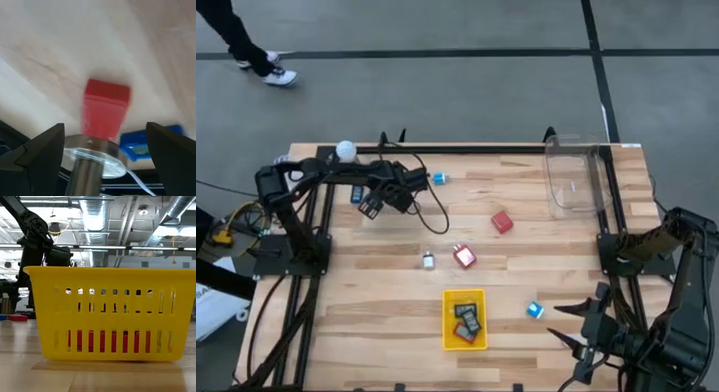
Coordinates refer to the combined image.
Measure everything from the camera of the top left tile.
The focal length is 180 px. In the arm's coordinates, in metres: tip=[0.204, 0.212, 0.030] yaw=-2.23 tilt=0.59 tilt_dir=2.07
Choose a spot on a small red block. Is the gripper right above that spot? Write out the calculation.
Small red block: pixel (105, 111)
Going straight down, the gripper lands at: (119, 84)
Error right in the picture ≈ -0.007 m
Error up in the picture ≈ -0.021 m
Picture right, in the arm's axes = (cos(yaw), sin(yaw)) = (cos(-2.23), sin(-2.23)) = (-0.612, -0.790)
Picture up, in the arm's axes = (-sin(yaw), cos(yaw)) = (0.790, -0.612)
Move = error right × picture right + error up × picture up = -0.007 × (-0.612, -0.790) + (-0.021) × (0.790, -0.612) = (-0.012, 0.018) m
New position = tip + move = (0.204, 0.212) + (-0.012, 0.018) = (0.192, 0.230) m
Length of the move = √((-0.012)² + 0.018²) = 0.022 m
Lined up (within 0.02 m)? 0.022 ≥ 0.02, so no
